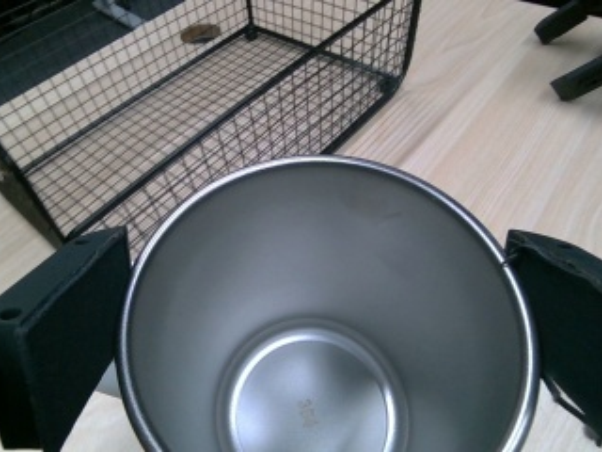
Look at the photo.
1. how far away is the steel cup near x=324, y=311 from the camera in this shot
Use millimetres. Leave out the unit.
123
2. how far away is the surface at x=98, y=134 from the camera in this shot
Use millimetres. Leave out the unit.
377
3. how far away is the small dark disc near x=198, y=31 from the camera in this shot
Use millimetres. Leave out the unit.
489
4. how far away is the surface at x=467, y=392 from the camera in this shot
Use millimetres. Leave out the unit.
93
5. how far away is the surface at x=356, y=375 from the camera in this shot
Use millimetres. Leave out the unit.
117
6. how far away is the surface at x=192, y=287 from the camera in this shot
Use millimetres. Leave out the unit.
100
